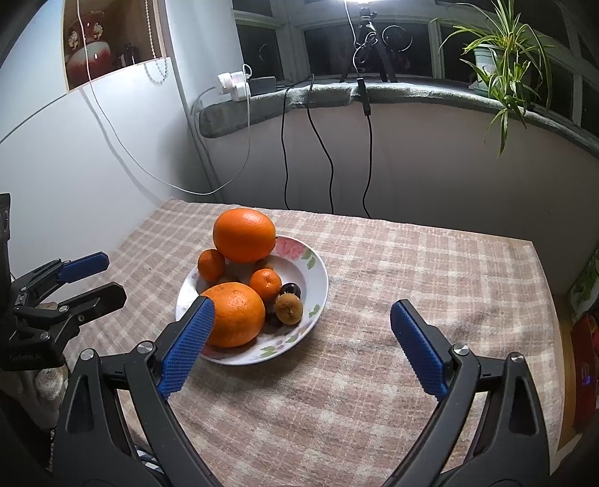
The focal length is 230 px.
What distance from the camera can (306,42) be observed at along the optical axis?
2.891ft

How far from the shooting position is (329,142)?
42.8 cm

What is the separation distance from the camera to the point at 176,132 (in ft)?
1.721

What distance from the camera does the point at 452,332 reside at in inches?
7.17

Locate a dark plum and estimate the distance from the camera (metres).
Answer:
(290, 289), 0.237 metres

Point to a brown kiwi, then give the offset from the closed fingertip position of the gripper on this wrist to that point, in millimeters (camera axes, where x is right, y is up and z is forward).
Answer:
[288, 308], offset (-13, -29, 74)

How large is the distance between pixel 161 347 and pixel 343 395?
16.3cm

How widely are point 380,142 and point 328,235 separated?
0.680ft

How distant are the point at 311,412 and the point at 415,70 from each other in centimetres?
123.4

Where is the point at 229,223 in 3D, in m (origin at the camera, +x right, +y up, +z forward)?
(-0.080, 0.015, 0.247)

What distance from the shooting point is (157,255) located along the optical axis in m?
0.366

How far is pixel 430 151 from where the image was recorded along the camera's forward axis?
1.147 ft

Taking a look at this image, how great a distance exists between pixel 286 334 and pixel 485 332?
21.1cm

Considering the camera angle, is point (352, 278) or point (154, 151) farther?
point (154, 151)

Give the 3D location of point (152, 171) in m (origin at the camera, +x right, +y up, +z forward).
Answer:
(-0.384, 0.168, 0.487)

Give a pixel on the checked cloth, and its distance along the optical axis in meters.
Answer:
(412, 281), 0.247 meters

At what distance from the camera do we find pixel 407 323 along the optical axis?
89 millimetres

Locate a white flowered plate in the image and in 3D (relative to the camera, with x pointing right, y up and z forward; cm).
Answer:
[318,277], at (1.8, -4.3, 24.2)

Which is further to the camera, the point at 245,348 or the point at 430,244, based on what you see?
the point at 430,244

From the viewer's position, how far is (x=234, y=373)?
0.192 metres

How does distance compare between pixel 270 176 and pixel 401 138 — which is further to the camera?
pixel 270 176
